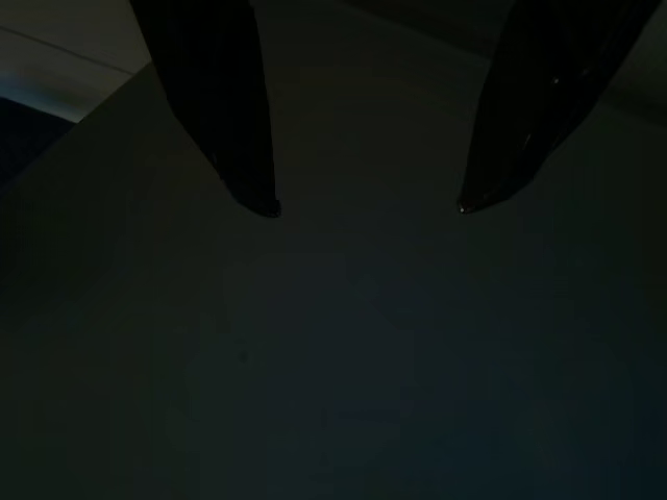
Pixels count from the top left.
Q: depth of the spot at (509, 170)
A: 87mm
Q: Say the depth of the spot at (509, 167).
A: 87mm
